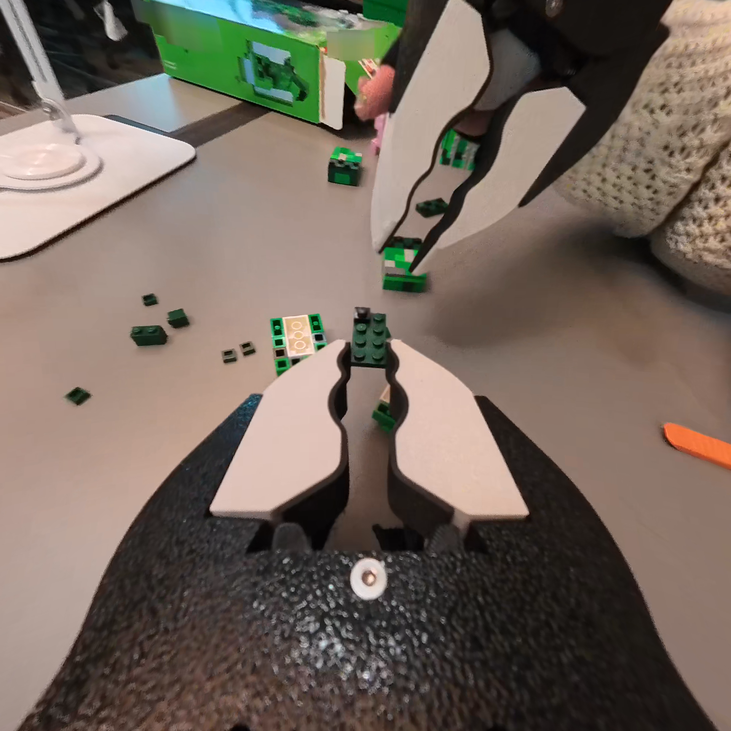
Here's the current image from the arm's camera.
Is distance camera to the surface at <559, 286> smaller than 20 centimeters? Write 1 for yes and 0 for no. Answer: 0
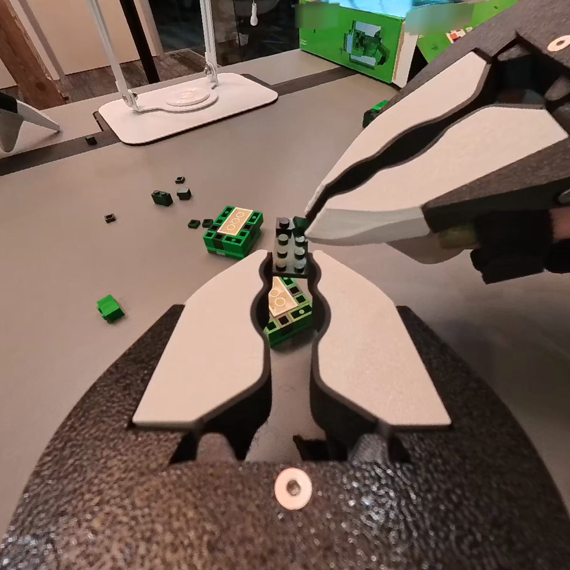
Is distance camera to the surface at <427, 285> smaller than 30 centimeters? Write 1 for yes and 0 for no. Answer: 1
